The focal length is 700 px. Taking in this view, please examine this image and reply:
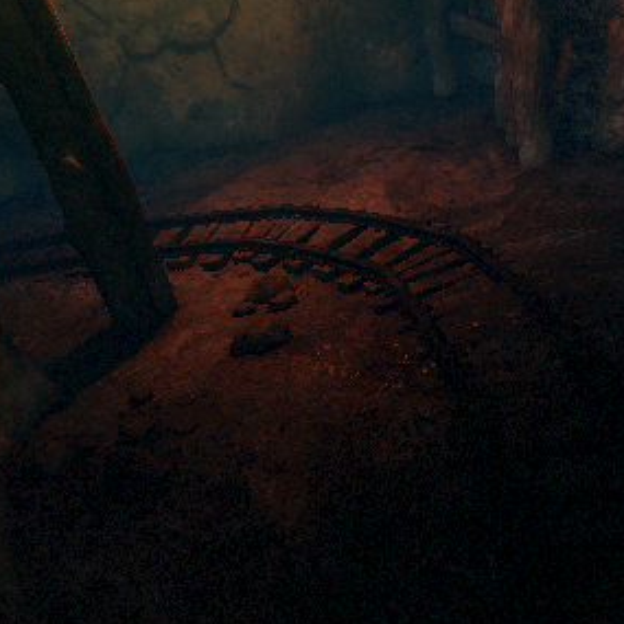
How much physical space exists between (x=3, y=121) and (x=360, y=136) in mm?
4453

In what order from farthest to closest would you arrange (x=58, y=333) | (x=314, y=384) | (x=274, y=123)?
(x=274, y=123), (x=58, y=333), (x=314, y=384)

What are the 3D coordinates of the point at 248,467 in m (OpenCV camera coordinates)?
(-0.37, 0.93, 4.08)

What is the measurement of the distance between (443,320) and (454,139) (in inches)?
158

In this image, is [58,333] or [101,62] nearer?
[58,333]

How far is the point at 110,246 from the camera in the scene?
18.7ft

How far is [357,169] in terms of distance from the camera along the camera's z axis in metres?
8.01

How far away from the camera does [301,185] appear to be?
812 centimetres

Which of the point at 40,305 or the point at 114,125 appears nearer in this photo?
the point at 40,305

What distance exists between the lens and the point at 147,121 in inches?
418

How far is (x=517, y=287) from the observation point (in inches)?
191

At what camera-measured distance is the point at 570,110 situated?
7319 mm

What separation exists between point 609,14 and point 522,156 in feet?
4.65

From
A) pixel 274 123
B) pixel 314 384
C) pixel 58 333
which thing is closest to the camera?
pixel 314 384

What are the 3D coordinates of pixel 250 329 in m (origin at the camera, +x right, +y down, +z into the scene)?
(-0.42, 0.15, 5.03)

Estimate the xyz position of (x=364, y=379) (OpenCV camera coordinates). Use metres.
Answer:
(0.36, 0.47, 4.64)

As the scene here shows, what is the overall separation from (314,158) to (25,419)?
475cm

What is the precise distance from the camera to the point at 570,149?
7.28m

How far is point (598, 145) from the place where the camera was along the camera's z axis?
709 cm

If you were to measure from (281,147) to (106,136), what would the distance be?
168 inches

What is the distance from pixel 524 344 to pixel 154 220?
481 centimetres

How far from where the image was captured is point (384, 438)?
4084mm
